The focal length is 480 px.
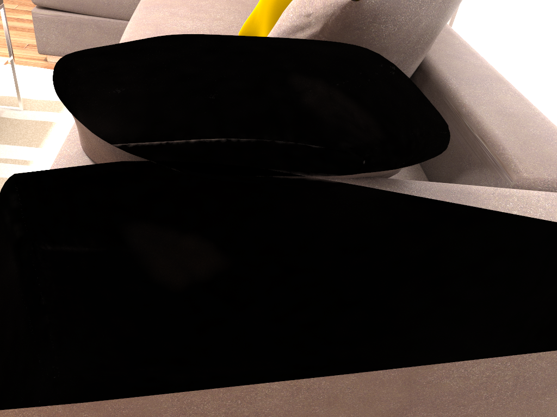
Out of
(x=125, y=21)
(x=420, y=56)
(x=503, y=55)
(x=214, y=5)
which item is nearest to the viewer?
(x=420, y=56)

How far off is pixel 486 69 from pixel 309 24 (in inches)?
28.1

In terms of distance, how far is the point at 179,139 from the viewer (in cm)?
124

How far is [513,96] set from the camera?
1331 mm

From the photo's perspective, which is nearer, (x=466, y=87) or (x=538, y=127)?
(x=538, y=127)

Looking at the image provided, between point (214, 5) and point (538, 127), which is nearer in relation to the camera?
point (538, 127)

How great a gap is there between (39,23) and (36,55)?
271 millimetres

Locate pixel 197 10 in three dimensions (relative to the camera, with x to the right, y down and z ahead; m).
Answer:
(-0.35, -0.86, 2.10)

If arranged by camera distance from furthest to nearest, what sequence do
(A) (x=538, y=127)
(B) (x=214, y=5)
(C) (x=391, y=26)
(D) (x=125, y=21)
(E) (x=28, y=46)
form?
1. (E) (x=28, y=46)
2. (D) (x=125, y=21)
3. (B) (x=214, y=5)
4. (A) (x=538, y=127)
5. (C) (x=391, y=26)

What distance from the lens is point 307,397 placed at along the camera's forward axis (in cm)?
91

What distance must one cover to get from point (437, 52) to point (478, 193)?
80cm

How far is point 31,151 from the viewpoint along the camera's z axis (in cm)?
208

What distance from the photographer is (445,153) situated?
1.29m

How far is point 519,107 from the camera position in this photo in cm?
127

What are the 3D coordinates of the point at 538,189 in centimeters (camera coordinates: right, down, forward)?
(53, -4, 99)

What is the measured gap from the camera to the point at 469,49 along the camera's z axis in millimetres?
1625

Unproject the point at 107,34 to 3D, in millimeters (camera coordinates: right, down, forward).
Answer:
(-954, -975, 2698)

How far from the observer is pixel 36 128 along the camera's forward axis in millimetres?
2220

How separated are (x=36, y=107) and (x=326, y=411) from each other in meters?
2.11

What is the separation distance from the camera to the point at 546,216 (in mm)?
877

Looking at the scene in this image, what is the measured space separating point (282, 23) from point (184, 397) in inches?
32.8

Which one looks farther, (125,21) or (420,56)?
(125,21)

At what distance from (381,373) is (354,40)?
684mm
